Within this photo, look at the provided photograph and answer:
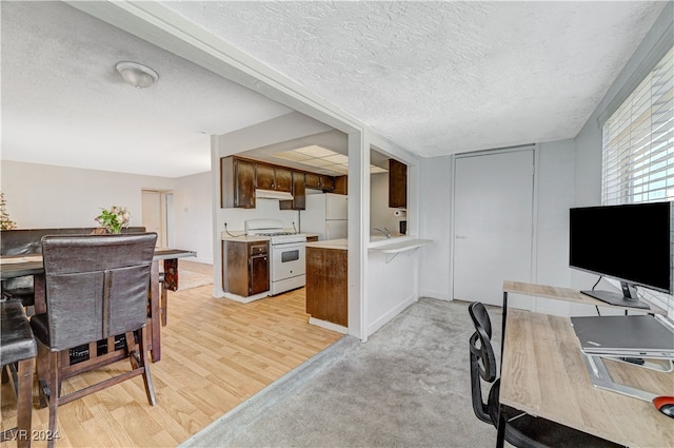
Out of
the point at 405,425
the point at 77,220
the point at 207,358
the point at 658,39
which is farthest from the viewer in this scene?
the point at 77,220

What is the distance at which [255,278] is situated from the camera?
3.80 m

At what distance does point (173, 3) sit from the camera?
112 centimetres

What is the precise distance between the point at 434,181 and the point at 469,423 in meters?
3.11

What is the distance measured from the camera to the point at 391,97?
6.62 ft

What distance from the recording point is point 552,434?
3.35 ft

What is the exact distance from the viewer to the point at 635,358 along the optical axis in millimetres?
1043

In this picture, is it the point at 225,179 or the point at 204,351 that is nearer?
the point at 204,351

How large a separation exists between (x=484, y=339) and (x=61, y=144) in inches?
248

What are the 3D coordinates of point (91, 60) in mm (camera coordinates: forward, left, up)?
(2029, 1868, 1240)

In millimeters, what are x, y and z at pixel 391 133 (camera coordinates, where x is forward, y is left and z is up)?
(2898, -588, 983)

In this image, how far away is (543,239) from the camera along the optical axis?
3283mm

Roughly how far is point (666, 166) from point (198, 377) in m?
3.06

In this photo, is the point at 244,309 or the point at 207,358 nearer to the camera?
the point at 207,358

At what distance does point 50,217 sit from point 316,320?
6.60m

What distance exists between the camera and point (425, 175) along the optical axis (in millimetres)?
4113

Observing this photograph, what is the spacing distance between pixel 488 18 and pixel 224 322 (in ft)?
11.2

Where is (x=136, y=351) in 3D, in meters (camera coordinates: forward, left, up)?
(2.08, 1.56, -0.99)

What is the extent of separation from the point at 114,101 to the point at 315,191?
348 cm

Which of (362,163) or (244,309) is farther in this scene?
(244,309)

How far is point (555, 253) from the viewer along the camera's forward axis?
321cm

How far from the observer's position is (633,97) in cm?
158

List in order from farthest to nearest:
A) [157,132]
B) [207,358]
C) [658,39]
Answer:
[157,132], [207,358], [658,39]
